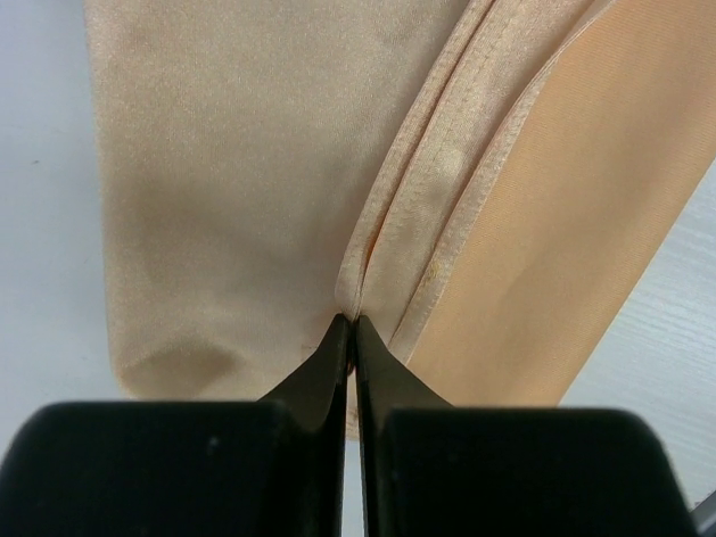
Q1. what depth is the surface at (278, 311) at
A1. 162 millimetres

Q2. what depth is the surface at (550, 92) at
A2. 124 millimetres

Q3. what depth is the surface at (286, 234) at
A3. 148 millimetres

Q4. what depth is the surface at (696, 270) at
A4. 148 millimetres

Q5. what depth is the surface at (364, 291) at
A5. 148 millimetres

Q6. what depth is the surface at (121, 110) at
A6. 134 millimetres

